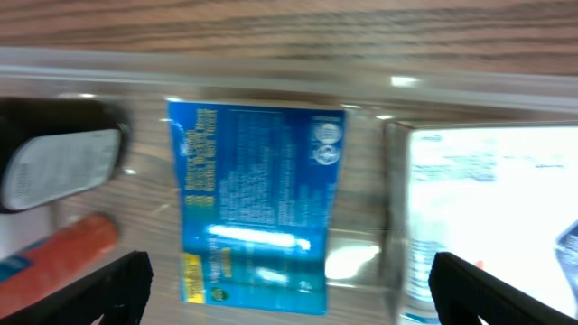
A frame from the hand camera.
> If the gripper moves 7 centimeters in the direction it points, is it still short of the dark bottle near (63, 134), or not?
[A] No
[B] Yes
[A] No
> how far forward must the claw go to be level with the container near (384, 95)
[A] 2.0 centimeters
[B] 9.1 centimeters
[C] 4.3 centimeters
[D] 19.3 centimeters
[B] 9.1 centimeters
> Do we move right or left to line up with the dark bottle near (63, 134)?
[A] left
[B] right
[A] left
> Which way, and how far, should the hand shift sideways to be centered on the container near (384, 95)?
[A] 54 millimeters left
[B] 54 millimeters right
[B] 54 millimeters right
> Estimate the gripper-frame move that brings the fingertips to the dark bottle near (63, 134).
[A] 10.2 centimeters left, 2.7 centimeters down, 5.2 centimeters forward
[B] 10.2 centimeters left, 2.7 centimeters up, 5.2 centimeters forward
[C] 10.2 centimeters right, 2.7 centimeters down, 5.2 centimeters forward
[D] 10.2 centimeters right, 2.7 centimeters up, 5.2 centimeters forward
[B] 10.2 centimeters left, 2.7 centimeters up, 5.2 centimeters forward
